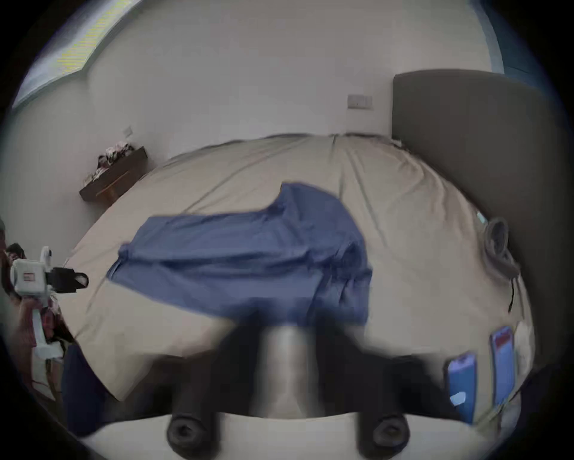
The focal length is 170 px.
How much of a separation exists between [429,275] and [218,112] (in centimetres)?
149.7

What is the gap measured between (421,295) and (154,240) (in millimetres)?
648

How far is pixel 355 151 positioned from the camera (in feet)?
2.467

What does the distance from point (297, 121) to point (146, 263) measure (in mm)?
1209

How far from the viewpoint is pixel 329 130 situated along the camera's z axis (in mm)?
1072

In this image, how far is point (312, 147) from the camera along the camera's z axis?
0.841 metres

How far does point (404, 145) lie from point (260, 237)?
104.0 cm

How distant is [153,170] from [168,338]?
1.446 m

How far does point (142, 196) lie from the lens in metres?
0.705

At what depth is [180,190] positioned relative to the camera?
635 millimetres

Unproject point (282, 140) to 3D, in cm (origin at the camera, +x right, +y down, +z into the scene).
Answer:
(-2.9, -59.3, 102.1)

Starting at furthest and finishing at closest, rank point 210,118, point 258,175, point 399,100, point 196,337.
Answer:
point 210,118 → point 399,100 → point 258,175 → point 196,337

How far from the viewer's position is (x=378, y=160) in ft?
2.125

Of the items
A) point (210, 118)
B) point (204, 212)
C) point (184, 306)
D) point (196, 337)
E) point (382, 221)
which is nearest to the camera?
point (196, 337)

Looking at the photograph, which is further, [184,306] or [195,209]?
[195,209]

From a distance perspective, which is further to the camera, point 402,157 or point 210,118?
point 210,118

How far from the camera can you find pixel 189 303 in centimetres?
25.9

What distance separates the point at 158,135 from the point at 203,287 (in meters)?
1.692

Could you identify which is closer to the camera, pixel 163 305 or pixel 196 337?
pixel 196 337

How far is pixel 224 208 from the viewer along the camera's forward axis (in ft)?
1.549

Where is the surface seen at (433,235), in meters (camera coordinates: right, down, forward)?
(0.350, 0.011, 0.307)

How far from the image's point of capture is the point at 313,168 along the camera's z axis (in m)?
0.617

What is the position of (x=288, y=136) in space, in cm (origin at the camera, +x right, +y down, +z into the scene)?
(1.5, -65.8, 108.2)
